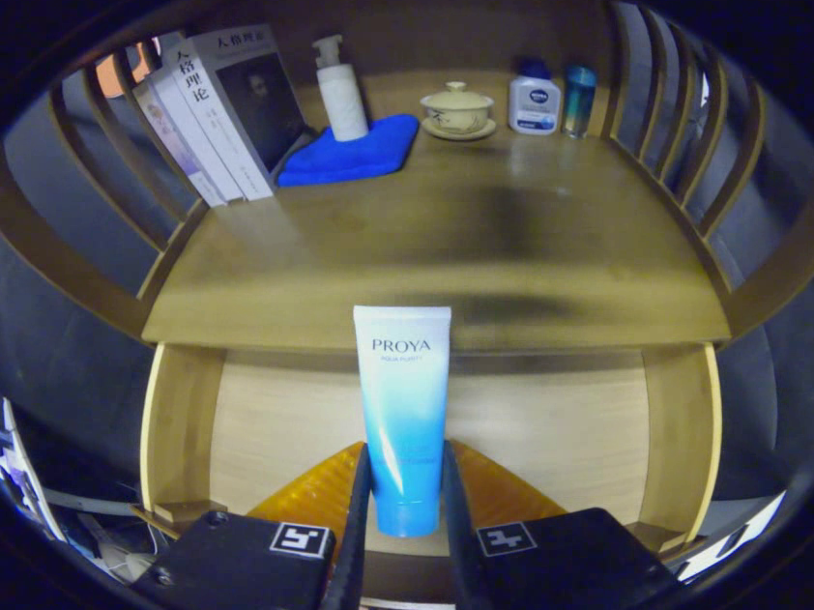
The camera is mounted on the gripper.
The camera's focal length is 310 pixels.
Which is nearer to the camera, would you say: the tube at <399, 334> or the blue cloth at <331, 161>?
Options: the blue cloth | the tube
the tube
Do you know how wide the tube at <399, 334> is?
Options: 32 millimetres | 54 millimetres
32 millimetres
